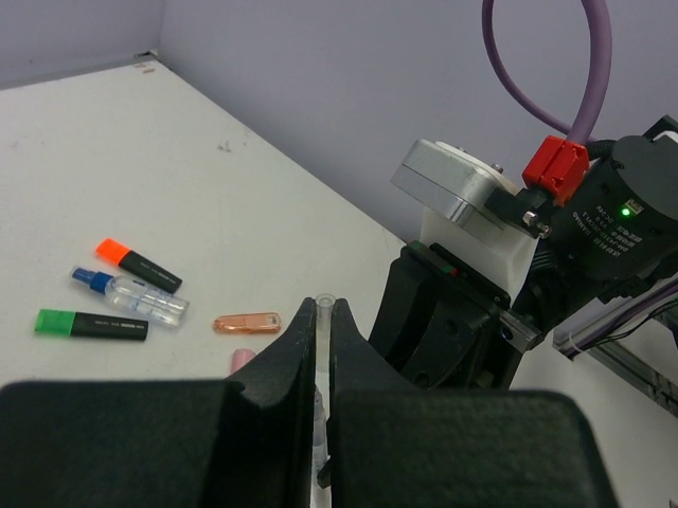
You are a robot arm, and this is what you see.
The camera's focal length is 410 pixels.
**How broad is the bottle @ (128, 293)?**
1.4 in

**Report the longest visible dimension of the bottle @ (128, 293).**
5.1 in

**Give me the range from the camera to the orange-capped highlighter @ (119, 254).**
19.9 in

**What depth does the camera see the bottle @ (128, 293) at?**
18.4 in

